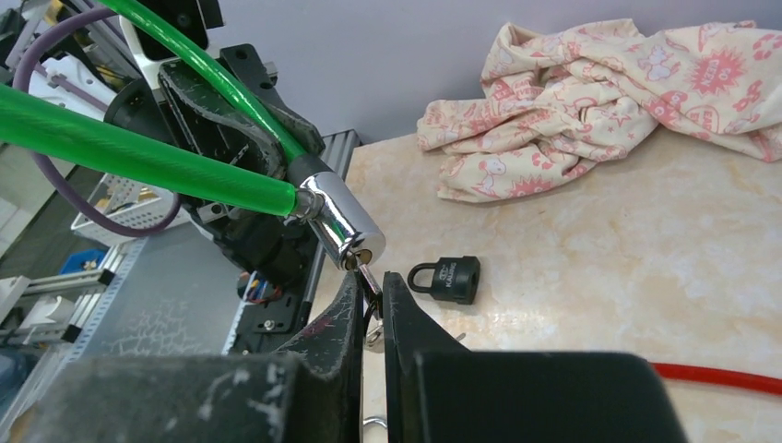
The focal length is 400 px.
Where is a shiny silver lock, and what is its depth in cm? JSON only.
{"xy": [339, 221], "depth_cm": 14.8}
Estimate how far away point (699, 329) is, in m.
0.36
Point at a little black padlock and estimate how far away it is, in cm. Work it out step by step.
Pixel: (445, 278)
Endpoints: (440, 300), (446, 257)
Apparent span = sqrt((446 - 440)**2 + (300 - 257)**2) = 43 px
Actual span ~ 5.3 cm
Distance from the camera = focal length * actual span / apparent span = 400 * 5.3 / 43 = 49.3 cm
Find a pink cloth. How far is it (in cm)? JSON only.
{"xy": [609, 89], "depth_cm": 47.7}
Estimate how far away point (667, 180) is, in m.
0.45
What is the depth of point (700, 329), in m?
0.36
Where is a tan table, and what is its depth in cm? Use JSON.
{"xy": [600, 258], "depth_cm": 43.4}
